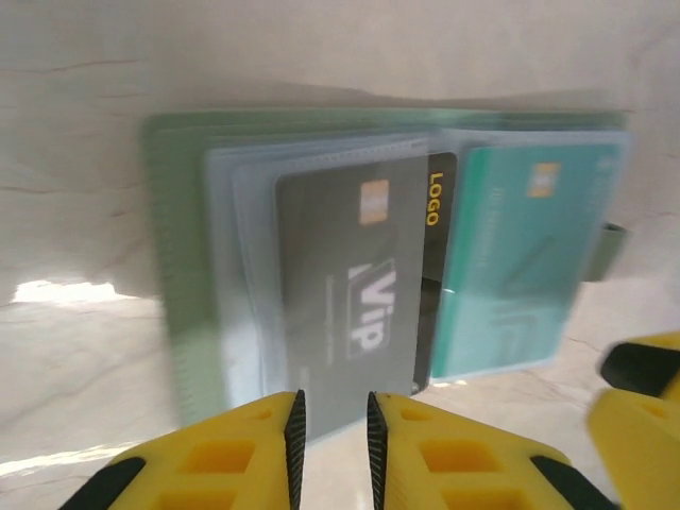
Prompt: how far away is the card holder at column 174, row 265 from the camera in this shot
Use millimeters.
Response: 108 mm

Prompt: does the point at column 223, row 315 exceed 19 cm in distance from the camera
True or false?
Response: false

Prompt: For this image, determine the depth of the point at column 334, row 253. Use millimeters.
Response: 116 mm

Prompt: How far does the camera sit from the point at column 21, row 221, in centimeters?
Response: 9.1 cm

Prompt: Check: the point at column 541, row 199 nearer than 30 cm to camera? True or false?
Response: true

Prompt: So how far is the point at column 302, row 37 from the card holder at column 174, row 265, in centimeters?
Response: 6.4 cm

